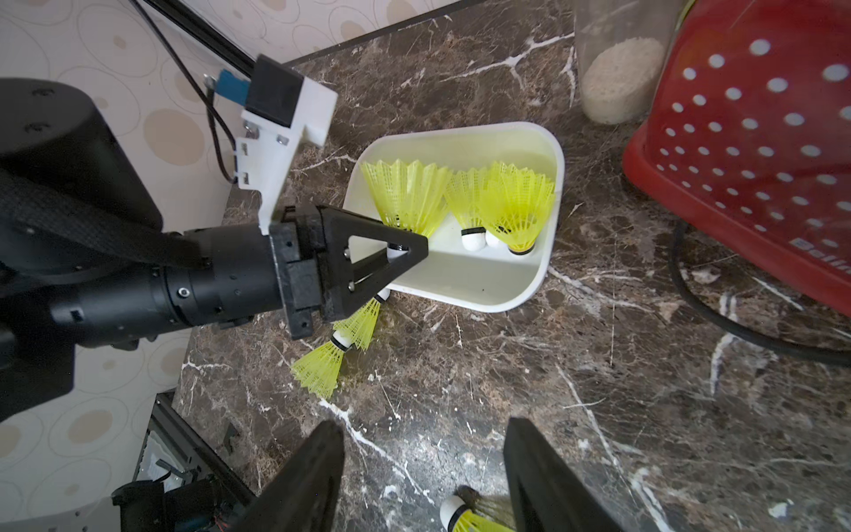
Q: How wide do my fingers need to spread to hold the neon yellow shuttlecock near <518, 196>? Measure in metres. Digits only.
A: 0.063
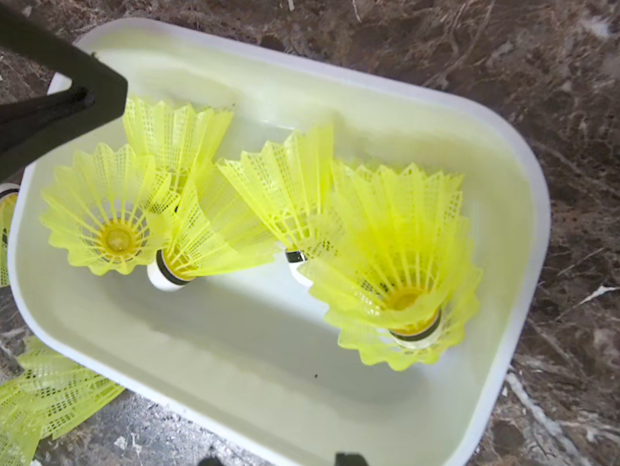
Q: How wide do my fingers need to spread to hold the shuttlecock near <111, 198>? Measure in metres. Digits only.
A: 0.067
